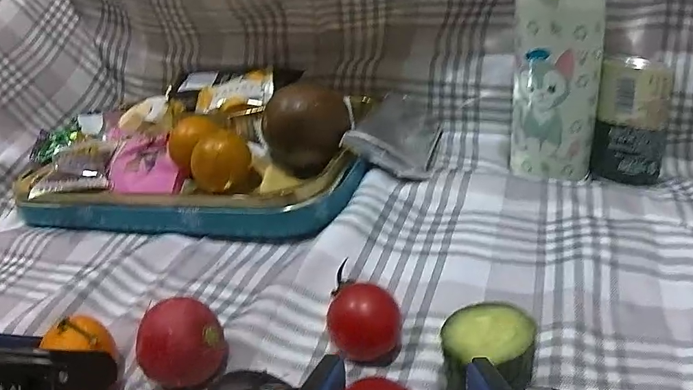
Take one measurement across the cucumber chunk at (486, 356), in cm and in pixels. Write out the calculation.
Real size: about 3.4 cm
Endpoints: (444, 361), (534, 352)
Size in the image = sqrt((534 - 444)^2 + (361 - 352)^2) = 90 px
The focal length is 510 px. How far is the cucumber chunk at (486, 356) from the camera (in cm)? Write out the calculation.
Distance = focal length * real size / size in the image = 510 * 3.4 / 90 = 19.3 cm
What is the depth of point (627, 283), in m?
0.262
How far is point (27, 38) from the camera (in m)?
0.395
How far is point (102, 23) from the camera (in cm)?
46.8
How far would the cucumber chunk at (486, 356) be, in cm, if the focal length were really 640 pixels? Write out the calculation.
Distance = focal length * real size / size in the image = 640 * 3.4 / 90 = 24.2 cm
